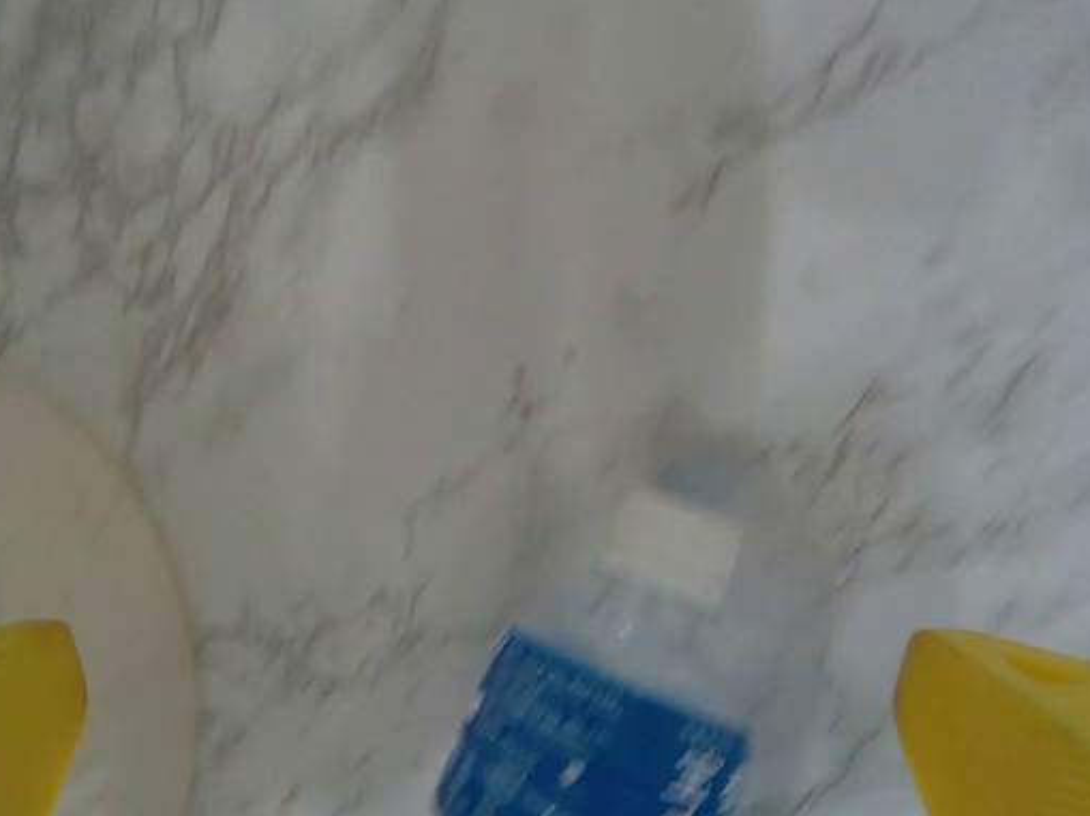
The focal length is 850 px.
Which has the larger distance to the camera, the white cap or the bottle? The white cap, by depth.
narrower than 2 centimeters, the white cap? Nope
